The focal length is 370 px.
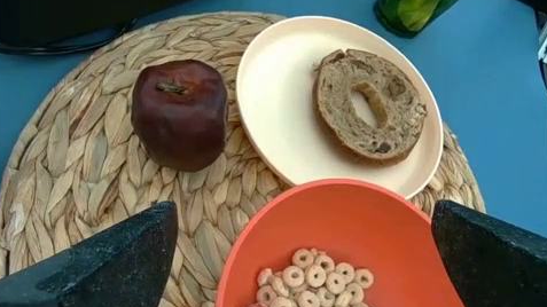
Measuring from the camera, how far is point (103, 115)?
0.264 metres

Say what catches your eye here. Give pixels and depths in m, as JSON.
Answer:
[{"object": "mat", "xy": [71, 190], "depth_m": 0.237}]

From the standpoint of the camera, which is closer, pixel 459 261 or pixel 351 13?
pixel 459 261

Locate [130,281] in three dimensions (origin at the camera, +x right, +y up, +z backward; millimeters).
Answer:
(-30, -27, -78)

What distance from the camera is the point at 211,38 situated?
0.322m

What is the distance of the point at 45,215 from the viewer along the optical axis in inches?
8.90

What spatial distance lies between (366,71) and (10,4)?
26.3 centimetres

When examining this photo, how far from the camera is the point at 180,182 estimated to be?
0.855ft

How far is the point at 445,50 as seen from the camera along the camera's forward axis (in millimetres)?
426

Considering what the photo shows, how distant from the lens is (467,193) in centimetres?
33.0

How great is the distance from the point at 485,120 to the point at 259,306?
318 millimetres

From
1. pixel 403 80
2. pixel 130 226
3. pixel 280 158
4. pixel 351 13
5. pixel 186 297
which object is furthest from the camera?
pixel 351 13

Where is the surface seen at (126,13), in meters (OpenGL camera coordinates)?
(-0.116, 0.111, -0.294)

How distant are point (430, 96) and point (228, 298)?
0.249 meters

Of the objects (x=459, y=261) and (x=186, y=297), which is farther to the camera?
(x=186, y=297)

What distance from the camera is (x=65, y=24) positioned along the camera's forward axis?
265 mm

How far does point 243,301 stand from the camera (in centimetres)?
22.2

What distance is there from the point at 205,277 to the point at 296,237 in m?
0.063
